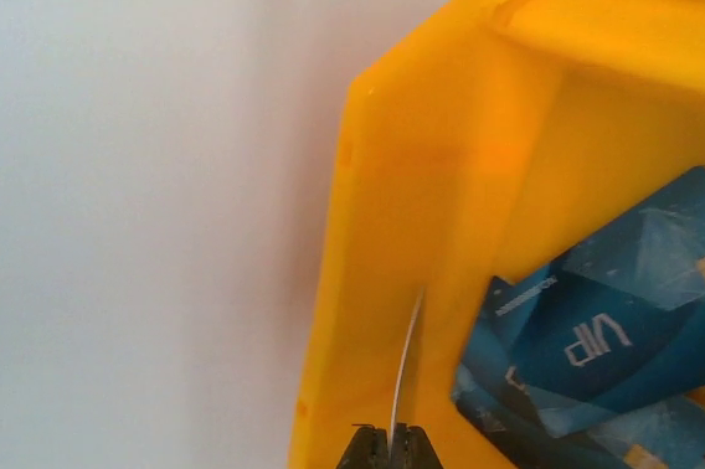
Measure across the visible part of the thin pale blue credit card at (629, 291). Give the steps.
True span ≈ 5.4 cm
Endpoints: (596, 232), (686, 391)
Span in the image = √((686 − 596)² + (391 − 232)²) = 183 px
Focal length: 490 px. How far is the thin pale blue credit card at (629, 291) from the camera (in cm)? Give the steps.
Depth = focal length × true span ÷ span in the image = 490 × 5.4 ÷ 183 = 14.5 cm
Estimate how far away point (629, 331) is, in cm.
14.9
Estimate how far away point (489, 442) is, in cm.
20.4
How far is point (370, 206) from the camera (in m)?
0.133
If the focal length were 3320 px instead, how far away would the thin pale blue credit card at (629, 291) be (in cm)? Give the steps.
Depth = focal length × true span ÷ span in the image = 3320 × 5.4 ÷ 183 = 98.0 cm
